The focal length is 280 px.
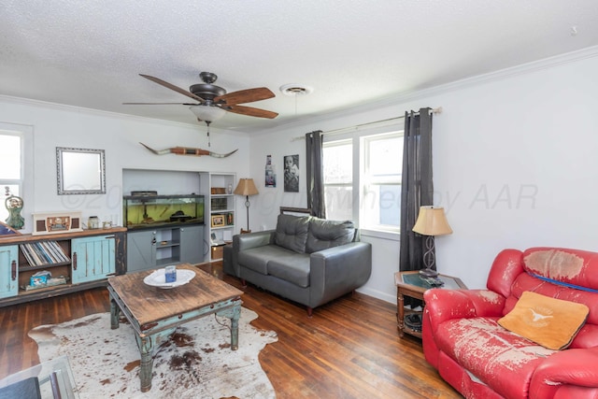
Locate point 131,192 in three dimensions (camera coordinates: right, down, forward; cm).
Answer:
(-268, -10, 441)

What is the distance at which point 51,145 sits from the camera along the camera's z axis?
356cm

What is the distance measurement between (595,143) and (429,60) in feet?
4.54

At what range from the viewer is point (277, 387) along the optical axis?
1888mm

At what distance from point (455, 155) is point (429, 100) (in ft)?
2.20

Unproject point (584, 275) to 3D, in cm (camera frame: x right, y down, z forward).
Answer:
(190, 50, 183)

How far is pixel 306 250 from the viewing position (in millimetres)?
3711

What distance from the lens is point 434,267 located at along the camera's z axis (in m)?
2.91

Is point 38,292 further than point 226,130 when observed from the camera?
No

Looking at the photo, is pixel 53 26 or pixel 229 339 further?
pixel 229 339

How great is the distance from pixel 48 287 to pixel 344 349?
356 centimetres

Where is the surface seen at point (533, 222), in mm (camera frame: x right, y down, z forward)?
(2009, 200, 2369)

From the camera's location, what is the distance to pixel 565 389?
4.30 feet

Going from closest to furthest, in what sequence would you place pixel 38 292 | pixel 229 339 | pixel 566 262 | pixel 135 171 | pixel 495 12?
pixel 495 12, pixel 566 262, pixel 229 339, pixel 38 292, pixel 135 171

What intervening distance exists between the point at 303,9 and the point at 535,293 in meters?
2.46

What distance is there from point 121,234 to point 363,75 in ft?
12.0

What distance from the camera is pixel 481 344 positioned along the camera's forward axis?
1687 millimetres

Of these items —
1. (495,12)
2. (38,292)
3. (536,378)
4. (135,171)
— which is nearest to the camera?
(536,378)

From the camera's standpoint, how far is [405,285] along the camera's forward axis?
2.49 m

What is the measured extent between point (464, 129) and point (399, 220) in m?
1.23

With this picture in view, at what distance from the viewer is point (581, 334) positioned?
1702mm

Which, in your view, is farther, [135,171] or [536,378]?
[135,171]

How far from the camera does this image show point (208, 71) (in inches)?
97.7
